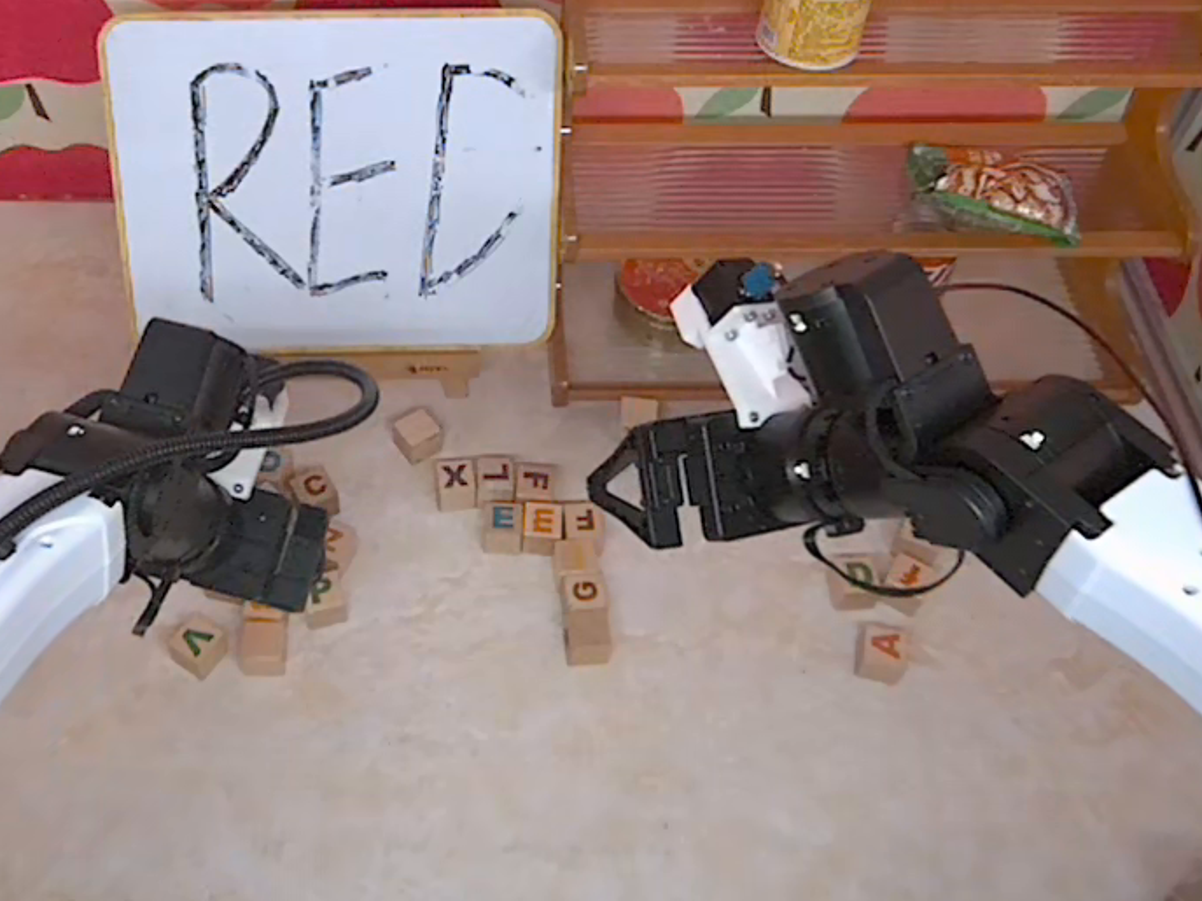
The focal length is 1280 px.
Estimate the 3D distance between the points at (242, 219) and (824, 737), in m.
0.579
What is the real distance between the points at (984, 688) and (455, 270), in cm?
50.1
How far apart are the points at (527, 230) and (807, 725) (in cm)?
42.1
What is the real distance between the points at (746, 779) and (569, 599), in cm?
17.2
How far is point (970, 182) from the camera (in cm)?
95.6
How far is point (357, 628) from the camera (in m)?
0.956
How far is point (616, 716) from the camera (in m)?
0.913
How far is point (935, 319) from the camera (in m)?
0.575
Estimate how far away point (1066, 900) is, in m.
0.840
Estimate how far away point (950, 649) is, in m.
0.940
